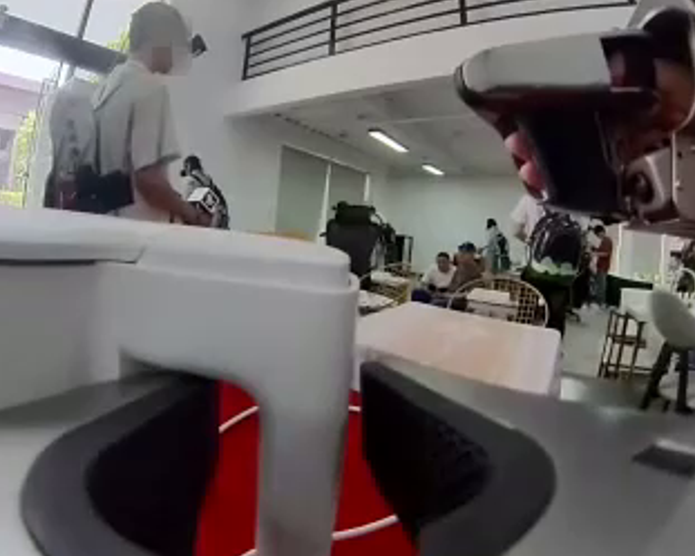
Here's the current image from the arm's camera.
Between pixel <280, 166> and pixel <441, 320>, the greater distance from the camera belongs to pixel <280, 166>.
Between pixel <258, 324> and pixel <318, 81>, the greater distance from the camera belongs to pixel <318, 81>.
Between pixel <501, 34> and pixel <132, 324>, the greater distance from the camera belongs to pixel <501, 34>.
